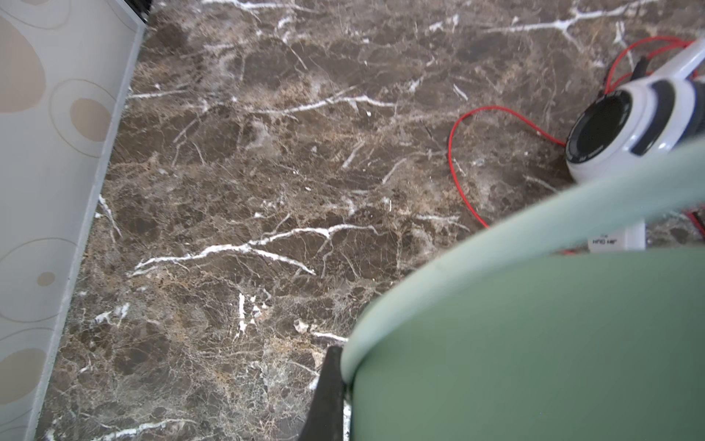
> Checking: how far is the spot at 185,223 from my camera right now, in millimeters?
314 mm
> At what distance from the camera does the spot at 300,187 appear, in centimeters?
30.9 cm
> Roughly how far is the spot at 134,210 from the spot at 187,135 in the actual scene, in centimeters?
11.5 cm
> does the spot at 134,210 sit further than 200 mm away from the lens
yes
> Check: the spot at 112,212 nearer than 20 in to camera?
yes
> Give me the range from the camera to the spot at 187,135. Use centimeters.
34.0 cm
